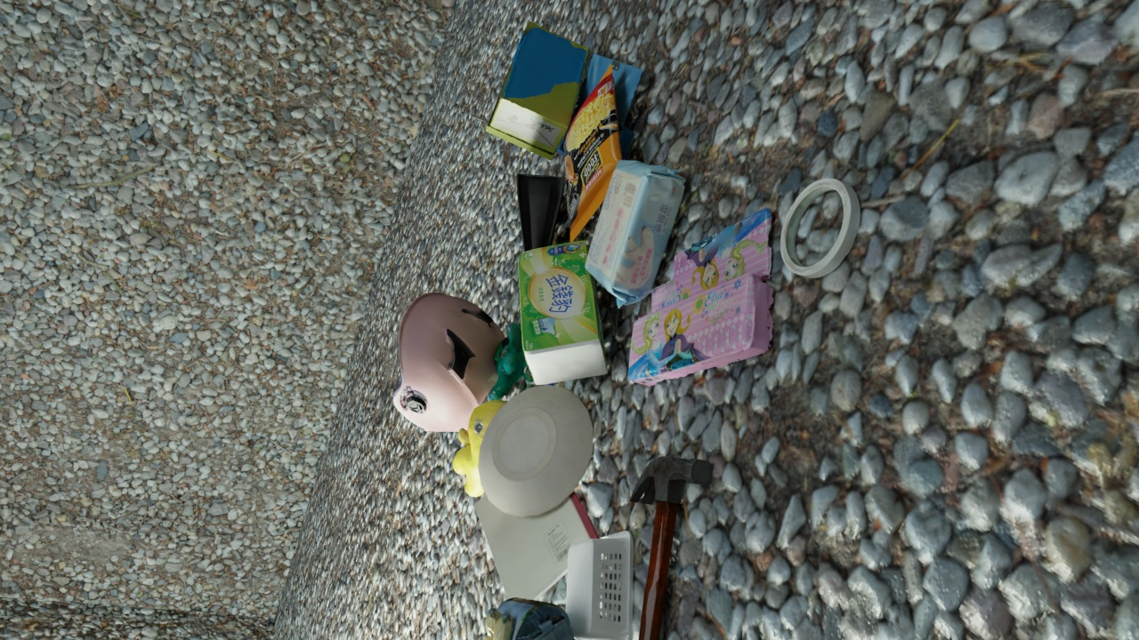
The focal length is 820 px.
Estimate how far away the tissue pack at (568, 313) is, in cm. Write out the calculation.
Endpoints: (545, 246), (567, 381)
Actual size ≈ 19.3 cm
Apparent size = √((567 − 545)² + (381 − 246)²) = 137 px
Depth = focal length × actual size / apparent size = 820 × 19.3 / 137 = 115.5 cm
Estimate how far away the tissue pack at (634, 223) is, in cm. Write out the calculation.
Endpoints: (663, 166), (617, 304)
Actual size ≈ 18.6 cm
Apparent size = √((663 − 617)² + (304 − 166)²) = 145 px
Depth = focal length × actual size / apparent size = 820 × 18.6 / 145 = 105.2 cm
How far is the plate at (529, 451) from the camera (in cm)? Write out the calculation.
Endpoints: (536, 386), (536, 516)
Actual size ≈ 17.9 cm
Apparent size = 516 − 386 = 130 px
Depth = focal length × actual size / apparent size = 820 × 17.9 / 130 = 112.9 cm
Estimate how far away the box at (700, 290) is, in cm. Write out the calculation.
Endpoints: (767, 208), (629, 380)
Actual size ≈ 24.4 cm
Apparent size = √((767 − 629)² + (380 − 208)²) = 221 px
Depth = focal length × actual size / apparent size = 820 × 24.4 / 221 = 90.5 cm
